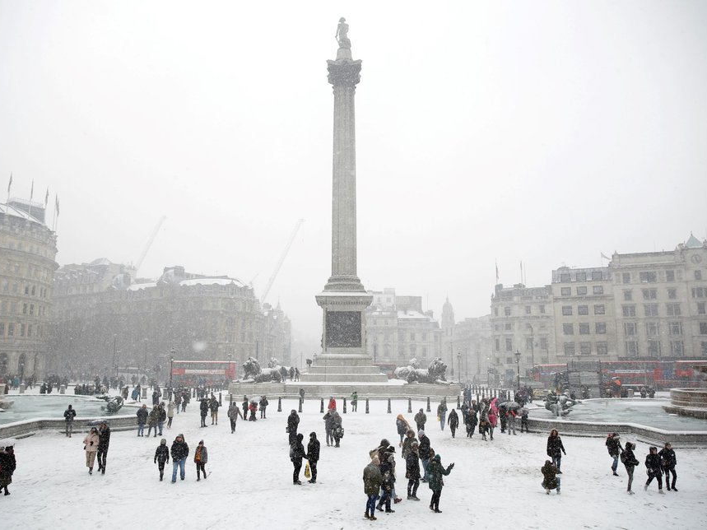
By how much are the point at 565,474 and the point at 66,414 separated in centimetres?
1911

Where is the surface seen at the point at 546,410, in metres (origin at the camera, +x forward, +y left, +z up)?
(31.29, -11.67, -8.78)

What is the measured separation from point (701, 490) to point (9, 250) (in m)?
78.2

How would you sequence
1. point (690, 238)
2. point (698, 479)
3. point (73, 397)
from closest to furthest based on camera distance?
1. point (698, 479)
2. point (73, 397)
3. point (690, 238)

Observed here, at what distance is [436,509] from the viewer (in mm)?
11491

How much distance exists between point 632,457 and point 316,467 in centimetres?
832

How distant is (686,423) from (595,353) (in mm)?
57179

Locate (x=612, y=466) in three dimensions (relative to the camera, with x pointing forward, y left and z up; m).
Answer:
(15.21, -7.58, -5.89)

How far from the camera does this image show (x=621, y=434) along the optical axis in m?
21.3

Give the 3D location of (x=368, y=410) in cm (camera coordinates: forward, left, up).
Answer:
(2948, -84, -836)

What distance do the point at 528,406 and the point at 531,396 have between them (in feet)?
23.5

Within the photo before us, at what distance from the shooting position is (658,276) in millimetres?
73014

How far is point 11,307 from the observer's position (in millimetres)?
68127

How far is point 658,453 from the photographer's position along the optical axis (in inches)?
524

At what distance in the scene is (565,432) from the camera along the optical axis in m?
22.4

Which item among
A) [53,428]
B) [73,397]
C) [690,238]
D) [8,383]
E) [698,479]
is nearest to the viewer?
[698,479]

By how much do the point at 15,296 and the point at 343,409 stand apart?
6001 cm

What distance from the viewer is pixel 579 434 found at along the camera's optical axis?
72.0 ft

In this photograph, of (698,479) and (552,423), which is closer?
(698,479)

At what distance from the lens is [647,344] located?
72.8 m

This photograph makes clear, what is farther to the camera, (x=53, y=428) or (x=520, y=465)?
(x=53, y=428)

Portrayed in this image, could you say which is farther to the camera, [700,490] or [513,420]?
[513,420]

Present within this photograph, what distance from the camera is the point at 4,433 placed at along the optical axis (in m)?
19.2
